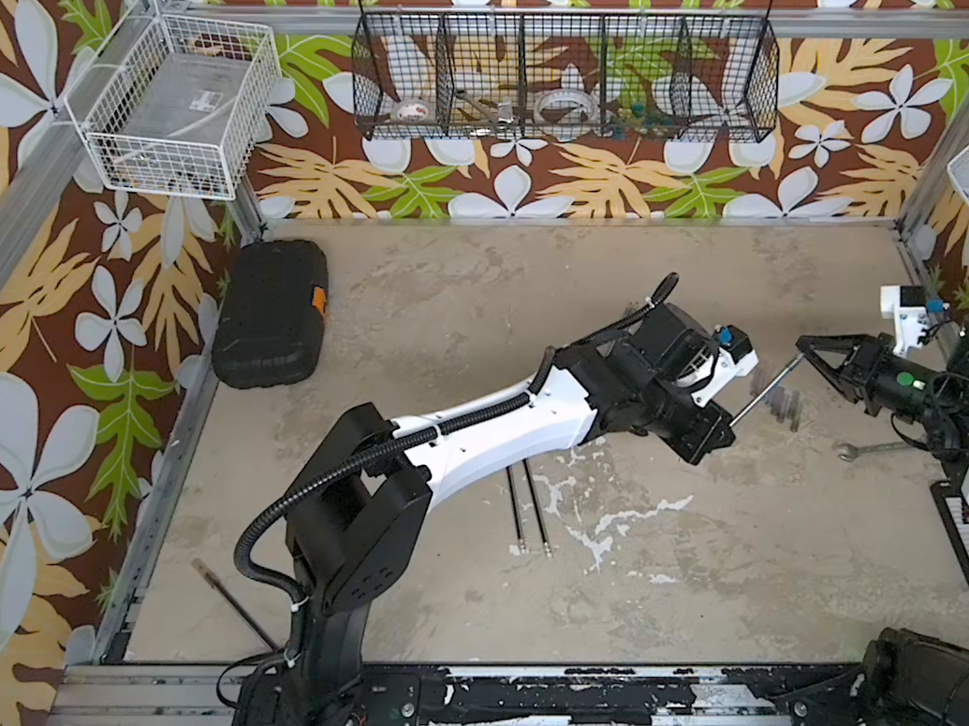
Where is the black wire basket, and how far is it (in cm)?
(667, 65), 99.2 cm
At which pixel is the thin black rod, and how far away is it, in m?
(199, 564), 0.861 m
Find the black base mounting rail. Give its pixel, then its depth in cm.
(804, 707), 75.5 cm
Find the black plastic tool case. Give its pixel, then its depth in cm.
(271, 319), 101.6 cm
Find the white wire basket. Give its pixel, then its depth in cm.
(184, 107), 86.9 cm
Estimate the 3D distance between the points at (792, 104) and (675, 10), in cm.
27.0
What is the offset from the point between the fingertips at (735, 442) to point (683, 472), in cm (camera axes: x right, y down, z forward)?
-3.4, 7.1, 13.3
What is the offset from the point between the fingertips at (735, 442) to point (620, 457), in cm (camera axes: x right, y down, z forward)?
-11.9, 5.5, 14.9
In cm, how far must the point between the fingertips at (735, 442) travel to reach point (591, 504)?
21.9
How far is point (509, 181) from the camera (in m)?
1.208
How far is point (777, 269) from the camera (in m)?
1.166
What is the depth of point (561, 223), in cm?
125.1
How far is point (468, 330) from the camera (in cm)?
108.8
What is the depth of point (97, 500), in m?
0.840
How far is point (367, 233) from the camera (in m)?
1.243
